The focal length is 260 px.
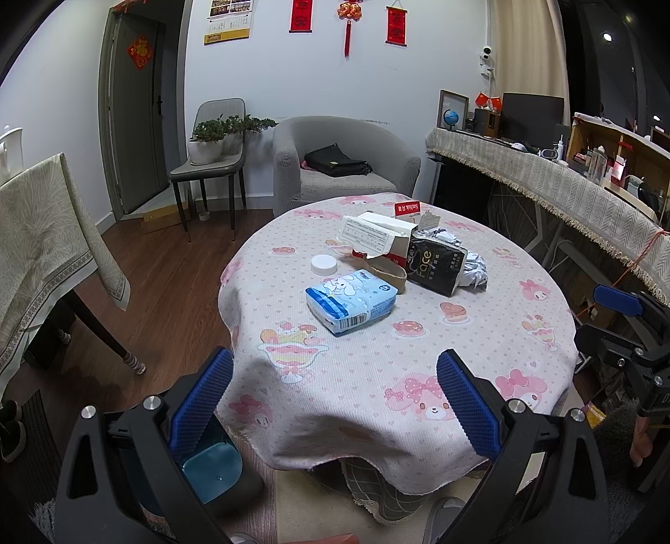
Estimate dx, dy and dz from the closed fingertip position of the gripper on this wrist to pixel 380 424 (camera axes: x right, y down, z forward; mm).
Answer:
(33, 66, 23)

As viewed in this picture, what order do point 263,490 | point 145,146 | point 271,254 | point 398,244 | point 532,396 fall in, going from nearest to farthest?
1. point 532,396
2. point 398,244
3. point 271,254
4. point 263,490
5. point 145,146

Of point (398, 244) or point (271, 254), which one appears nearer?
point (398, 244)

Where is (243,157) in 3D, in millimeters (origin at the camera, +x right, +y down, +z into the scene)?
(-540, -725, 1365)

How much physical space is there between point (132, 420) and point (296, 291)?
21.7 centimetres

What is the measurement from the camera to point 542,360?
191mm

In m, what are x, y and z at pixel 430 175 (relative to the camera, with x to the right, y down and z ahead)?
(0.658, -0.684, 1.553)

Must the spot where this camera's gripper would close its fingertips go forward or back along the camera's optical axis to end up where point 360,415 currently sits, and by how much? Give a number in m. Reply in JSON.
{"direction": "forward", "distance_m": 0.029}

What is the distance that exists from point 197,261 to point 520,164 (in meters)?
1.613

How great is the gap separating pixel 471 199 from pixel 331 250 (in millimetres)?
1635

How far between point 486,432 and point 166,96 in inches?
127.39

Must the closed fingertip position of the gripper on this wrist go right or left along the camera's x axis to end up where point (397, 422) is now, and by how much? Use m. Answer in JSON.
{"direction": "right", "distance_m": 0.045}

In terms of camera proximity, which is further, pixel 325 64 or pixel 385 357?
pixel 325 64

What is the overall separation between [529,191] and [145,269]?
1.871 meters

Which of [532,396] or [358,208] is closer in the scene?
[532,396]

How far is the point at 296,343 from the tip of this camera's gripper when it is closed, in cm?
8.6

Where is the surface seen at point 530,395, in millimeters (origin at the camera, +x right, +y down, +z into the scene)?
(177, 106, 161)

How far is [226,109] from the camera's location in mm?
1272

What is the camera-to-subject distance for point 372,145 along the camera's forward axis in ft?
4.350

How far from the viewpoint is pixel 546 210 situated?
0.880 meters

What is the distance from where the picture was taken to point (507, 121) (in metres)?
1.211

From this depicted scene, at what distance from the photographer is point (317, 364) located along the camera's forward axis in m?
0.193

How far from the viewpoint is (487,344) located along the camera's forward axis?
8.42 inches

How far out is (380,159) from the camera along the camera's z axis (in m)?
1.289

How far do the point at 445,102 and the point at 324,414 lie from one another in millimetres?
1971

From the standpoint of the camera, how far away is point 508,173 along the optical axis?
889 mm

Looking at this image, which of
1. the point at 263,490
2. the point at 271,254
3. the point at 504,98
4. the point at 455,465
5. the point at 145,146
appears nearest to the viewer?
the point at 455,465
